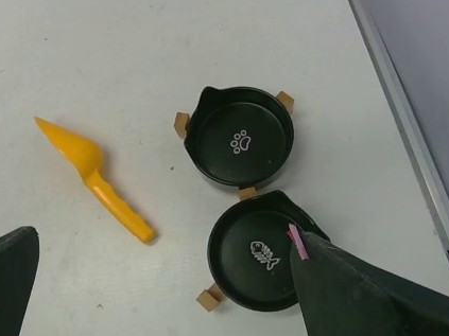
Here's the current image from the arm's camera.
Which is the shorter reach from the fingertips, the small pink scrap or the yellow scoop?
small pink scrap
